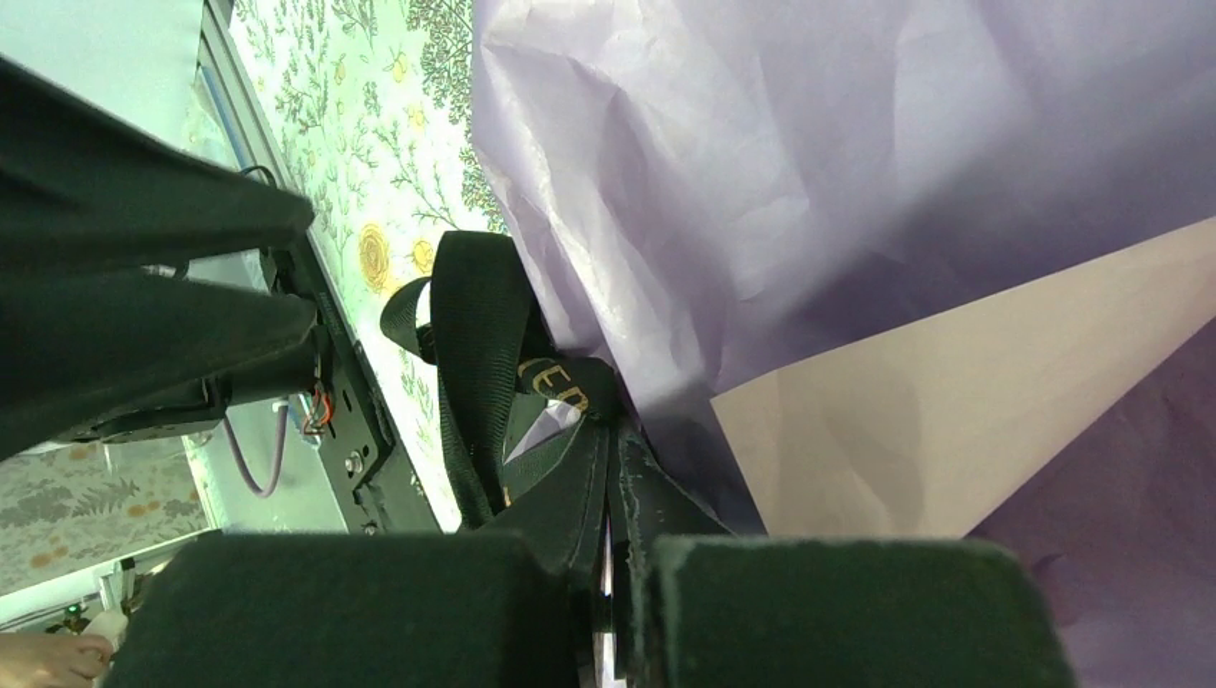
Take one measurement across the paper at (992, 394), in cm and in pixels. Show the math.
True size ~ 2.2 cm
Opposite edges: (962, 306), (1023, 482)
Size in pixels = sqrt((1023 - 962)**2 + (482 - 306)**2) = 186 px
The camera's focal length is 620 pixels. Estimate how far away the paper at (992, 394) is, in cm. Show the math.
Depth = focal length * true size / size in pixels = 620 * 2.2 / 186 = 7.3 cm
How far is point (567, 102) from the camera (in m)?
0.094
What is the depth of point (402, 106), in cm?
31.1
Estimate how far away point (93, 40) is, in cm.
47.6
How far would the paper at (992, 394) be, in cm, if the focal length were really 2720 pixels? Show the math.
Depth = focal length * true size / size in pixels = 2720 * 2.2 / 186 = 32.2 cm
